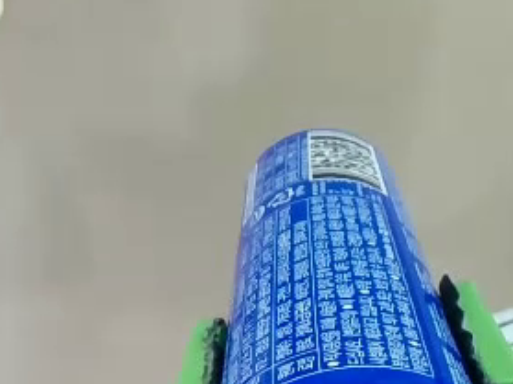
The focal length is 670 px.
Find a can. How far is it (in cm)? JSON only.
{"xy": [331, 302], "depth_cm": 12.2}
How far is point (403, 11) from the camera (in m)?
0.476
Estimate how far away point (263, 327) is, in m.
0.120
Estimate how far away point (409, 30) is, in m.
0.480
